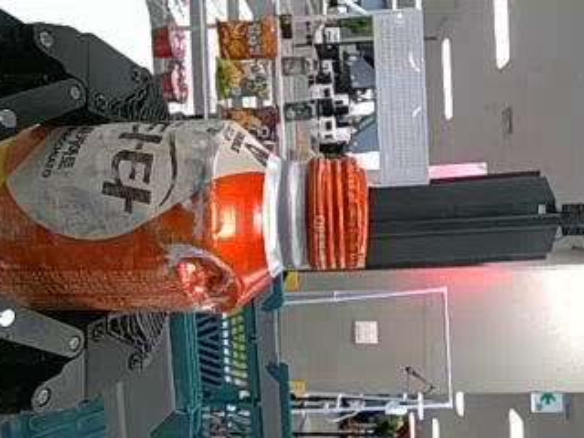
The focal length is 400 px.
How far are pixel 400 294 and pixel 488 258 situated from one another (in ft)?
2.231

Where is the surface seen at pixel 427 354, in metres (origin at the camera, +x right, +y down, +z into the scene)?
(0.756, 0.755, 2.147)

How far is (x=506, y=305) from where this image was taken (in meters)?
2.061

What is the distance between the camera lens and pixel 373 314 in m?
2.202

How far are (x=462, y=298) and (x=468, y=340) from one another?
0.770 feet

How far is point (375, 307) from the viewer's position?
86.62 inches

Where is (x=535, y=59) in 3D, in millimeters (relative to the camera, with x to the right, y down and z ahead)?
(2073, -1361, 3209)

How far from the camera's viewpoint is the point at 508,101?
3764 millimetres

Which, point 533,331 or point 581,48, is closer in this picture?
point 533,331

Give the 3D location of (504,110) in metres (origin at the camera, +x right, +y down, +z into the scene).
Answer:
(2.161, -1.105, 3.865)

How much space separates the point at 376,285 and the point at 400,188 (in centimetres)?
82.4

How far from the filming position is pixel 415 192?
1.505 meters

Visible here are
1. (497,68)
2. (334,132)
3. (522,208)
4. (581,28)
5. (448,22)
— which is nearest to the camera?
(522,208)

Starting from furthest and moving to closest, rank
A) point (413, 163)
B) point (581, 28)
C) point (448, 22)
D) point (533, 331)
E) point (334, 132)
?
point (334, 132) > point (448, 22) > point (581, 28) > point (533, 331) > point (413, 163)

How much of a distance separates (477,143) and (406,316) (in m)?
3.304

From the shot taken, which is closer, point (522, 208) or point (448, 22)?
point (522, 208)

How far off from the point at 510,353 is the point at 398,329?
606 millimetres

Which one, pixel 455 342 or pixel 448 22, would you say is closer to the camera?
pixel 455 342

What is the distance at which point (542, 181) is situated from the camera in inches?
56.52

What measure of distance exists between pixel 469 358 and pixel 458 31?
4.828 meters

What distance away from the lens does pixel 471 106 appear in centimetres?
483.9

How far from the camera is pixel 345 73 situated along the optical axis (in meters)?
8.408

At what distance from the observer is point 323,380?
7.404 feet
